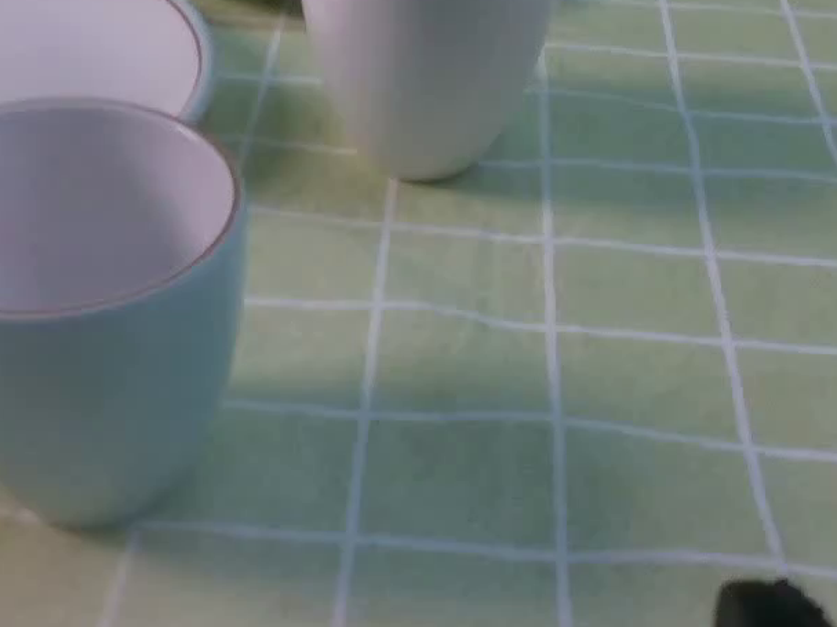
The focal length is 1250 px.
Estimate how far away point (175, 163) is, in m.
0.271
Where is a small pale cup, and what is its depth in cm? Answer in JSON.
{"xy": [54, 215], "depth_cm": 28.0}
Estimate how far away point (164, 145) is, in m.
0.270
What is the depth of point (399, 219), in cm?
37.3
